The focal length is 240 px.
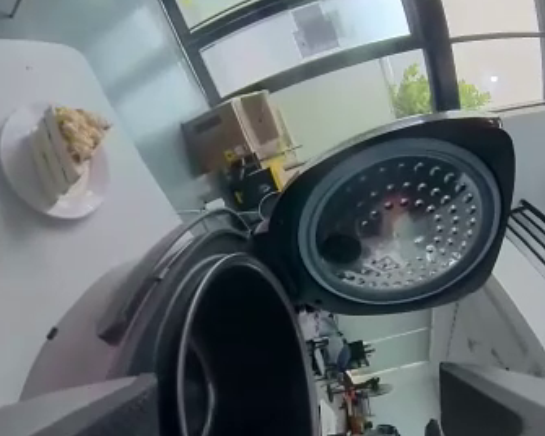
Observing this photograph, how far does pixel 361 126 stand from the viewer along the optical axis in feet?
8.906

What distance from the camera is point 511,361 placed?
173.0cm

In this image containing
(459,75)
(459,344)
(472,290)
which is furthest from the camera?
(459,344)

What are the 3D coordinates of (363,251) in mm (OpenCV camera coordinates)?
(105, 38, 270)

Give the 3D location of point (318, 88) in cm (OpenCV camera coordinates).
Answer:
(47.5, -145.0, 257.9)

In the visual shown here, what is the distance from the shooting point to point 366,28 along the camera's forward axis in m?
2.185

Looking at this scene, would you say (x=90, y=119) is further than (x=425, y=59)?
No

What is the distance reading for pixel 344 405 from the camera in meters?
4.376

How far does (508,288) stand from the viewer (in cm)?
162.3

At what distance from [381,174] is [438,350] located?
6111mm

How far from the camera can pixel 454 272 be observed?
25.9cm

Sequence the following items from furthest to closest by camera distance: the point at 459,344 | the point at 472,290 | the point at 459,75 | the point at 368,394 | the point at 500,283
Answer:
the point at 368,394 → the point at 459,344 → the point at 459,75 → the point at 500,283 → the point at 472,290

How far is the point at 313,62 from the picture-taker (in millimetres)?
2439

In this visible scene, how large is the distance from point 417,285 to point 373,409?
6388 millimetres

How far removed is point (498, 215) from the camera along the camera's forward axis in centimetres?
20.1

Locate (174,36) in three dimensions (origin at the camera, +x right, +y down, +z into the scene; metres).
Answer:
(-1.070, -1.952, 2.321)

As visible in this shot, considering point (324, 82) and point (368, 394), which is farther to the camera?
point (368, 394)

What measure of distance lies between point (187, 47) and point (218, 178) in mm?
1527

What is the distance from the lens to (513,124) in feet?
6.899

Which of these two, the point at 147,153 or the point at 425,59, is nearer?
the point at 147,153

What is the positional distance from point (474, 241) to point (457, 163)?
0.113m

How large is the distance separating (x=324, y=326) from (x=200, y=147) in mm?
2880

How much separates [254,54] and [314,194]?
2.850 m
